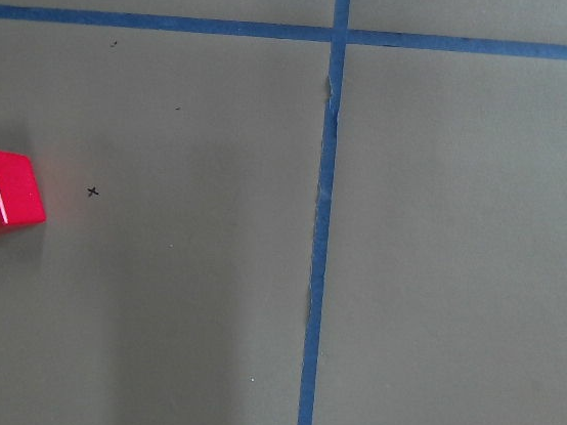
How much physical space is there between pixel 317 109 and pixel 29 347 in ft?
0.891

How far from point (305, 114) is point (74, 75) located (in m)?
0.169

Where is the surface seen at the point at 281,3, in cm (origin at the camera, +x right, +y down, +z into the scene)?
(-0.1, -14.8, 33.4)

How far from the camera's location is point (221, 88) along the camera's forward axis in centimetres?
33.6

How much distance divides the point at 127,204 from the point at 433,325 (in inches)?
9.27

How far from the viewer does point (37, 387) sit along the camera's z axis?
1.126 ft

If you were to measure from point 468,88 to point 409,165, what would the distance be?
6.7 centimetres

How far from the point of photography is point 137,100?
1.104 feet

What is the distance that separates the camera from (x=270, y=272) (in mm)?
340

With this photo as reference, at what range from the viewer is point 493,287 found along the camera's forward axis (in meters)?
0.339

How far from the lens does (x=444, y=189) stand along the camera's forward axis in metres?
0.337

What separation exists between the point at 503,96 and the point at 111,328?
0.325 metres

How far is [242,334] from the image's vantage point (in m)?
0.341

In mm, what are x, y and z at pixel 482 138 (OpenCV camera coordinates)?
(140, -52, 336)

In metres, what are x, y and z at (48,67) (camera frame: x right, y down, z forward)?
(-0.169, -0.105, 0.336)

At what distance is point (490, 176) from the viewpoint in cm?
33.7

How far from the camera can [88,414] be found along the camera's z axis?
34.3 cm

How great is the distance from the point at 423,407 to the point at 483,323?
0.074 m
